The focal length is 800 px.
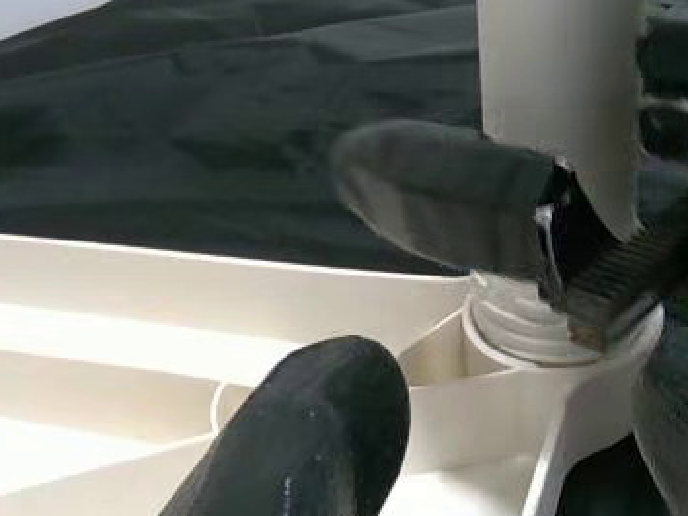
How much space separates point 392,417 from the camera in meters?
0.097

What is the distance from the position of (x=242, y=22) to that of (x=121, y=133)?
142 millimetres

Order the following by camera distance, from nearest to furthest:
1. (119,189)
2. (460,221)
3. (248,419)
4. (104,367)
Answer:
(248,419)
(460,221)
(104,367)
(119,189)

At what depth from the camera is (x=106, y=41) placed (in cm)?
48.5

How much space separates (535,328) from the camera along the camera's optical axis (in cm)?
17.7

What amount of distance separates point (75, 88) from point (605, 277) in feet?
1.182

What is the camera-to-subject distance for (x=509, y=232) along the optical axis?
0.432 feet

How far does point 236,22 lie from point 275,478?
465mm

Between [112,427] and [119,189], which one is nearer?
[112,427]

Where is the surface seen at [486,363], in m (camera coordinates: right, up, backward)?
(0.035, -0.026, -0.189)

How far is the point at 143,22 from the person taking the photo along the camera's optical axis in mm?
505

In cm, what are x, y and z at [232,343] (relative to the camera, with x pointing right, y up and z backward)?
(-3.3, -2.7, -24.6)

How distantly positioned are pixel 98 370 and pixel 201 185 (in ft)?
0.373

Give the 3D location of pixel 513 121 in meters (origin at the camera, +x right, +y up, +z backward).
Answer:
(0.034, 0.027, -0.159)

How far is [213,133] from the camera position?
0.374m

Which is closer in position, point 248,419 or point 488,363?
point 248,419

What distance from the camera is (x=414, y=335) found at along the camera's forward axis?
0.744 feet

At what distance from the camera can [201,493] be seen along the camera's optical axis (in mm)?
65

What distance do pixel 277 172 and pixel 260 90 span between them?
0.281 ft

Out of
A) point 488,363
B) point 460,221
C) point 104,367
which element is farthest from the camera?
point 104,367

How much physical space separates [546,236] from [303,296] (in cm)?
12.0

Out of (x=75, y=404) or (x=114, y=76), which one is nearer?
(x=75, y=404)

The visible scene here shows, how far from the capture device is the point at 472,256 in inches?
5.74
